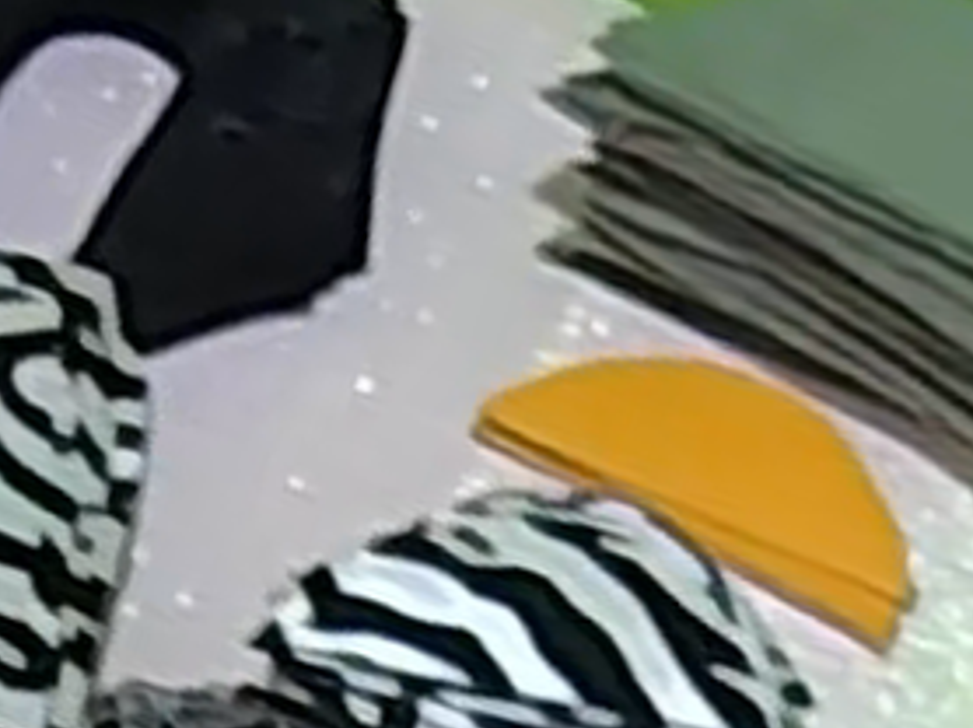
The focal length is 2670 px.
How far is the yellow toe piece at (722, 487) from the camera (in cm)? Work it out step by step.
Endpoints: (483, 402), (904, 624)
Actual span: about 11.3 cm
Span in the image = sqrt((904 - 483)^2 + (624 - 402)^2) = 476 px
Depth = focal length * actual span / span in the image = 2670 * 11.3 / 476 = 63.4 cm
